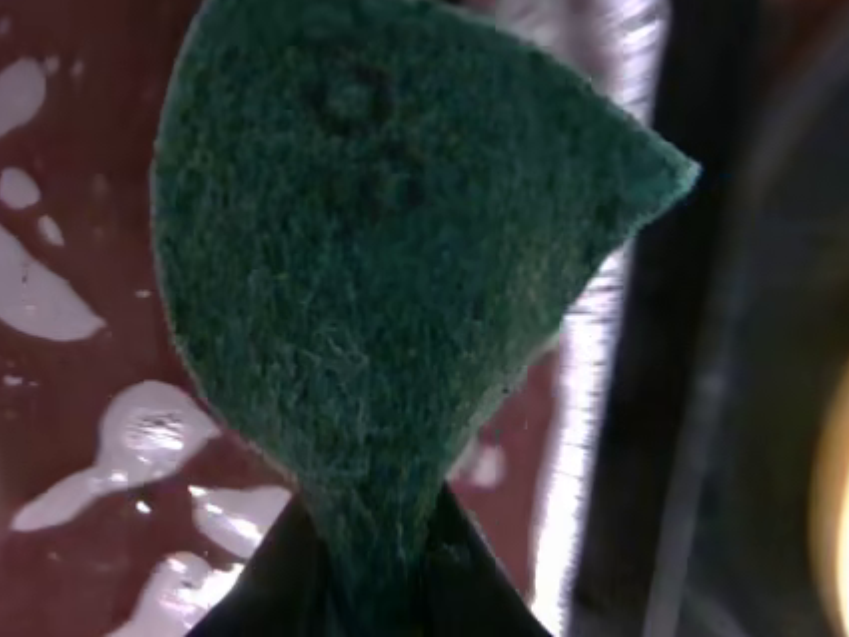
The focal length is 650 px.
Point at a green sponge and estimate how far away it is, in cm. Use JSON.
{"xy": [410, 180], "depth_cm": 8.1}
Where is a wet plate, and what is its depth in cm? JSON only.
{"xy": [40, 504], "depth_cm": 14.3}
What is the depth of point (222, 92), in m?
0.084
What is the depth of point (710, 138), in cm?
14.9
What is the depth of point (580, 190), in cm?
8.5
